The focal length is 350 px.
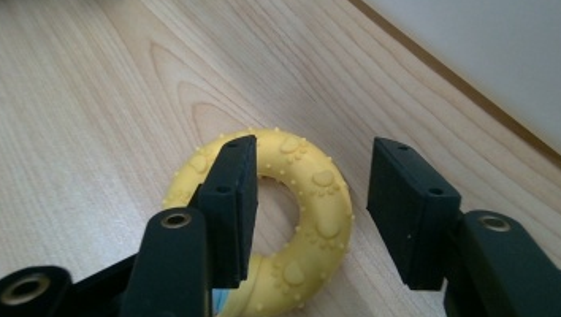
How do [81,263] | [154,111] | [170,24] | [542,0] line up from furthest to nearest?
1. [170,24]
2. [154,111]
3. [81,263]
4. [542,0]

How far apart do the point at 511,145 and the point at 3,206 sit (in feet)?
0.711

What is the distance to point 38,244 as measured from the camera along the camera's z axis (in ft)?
0.455

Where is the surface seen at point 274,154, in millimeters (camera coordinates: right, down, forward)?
(-2, -1, 127)

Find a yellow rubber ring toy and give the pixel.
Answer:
(309,208)

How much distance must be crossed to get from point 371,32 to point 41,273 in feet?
0.545

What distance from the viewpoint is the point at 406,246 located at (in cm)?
7.8

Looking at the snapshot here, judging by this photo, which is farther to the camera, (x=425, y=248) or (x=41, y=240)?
(x=41, y=240)

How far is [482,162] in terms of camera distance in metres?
0.142

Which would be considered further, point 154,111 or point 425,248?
point 154,111

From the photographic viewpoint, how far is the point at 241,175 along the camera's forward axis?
82 mm

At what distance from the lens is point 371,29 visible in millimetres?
174

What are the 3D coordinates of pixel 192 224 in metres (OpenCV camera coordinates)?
(-0.017, 0.013, 0.069)

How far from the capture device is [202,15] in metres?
0.184

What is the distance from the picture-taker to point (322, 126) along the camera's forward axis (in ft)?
0.502

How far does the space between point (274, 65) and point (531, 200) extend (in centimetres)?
12.4

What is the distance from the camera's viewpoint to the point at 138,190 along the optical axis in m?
0.145

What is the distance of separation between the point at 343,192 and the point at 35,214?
126 millimetres
